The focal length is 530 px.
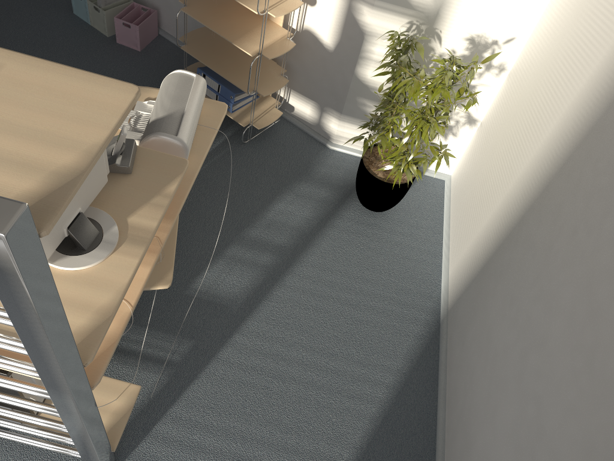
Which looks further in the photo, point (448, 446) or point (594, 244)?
point (448, 446)

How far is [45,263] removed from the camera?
3.36 ft

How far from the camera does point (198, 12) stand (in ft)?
9.90

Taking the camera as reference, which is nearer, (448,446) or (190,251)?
(448,446)

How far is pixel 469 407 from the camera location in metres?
2.20

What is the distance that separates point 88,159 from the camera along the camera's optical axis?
110 centimetres

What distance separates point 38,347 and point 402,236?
225cm

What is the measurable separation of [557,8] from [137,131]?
6.40ft

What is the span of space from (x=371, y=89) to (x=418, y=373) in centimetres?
161

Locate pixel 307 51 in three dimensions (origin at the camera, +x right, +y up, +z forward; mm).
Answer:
(2, 1062, 3165)

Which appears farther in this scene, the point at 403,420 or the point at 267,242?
the point at 267,242

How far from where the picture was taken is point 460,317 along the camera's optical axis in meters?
2.60

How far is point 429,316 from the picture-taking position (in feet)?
9.17

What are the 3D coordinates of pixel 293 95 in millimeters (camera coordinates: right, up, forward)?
(-87, 873, 3435)

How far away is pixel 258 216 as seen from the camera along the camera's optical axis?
3.00 meters

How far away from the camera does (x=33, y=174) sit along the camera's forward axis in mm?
1049

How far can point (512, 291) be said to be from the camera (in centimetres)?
209

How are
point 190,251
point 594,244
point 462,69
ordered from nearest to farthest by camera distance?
point 594,244 < point 462,69 < point 190,251

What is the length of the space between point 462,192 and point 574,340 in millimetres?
1632

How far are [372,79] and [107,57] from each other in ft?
6.06

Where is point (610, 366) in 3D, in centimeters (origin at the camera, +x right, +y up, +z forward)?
(79, -35, 139)

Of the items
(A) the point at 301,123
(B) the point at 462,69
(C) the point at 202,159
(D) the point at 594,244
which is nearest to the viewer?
(D) the point at 594,244

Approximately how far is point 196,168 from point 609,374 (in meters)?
1.58
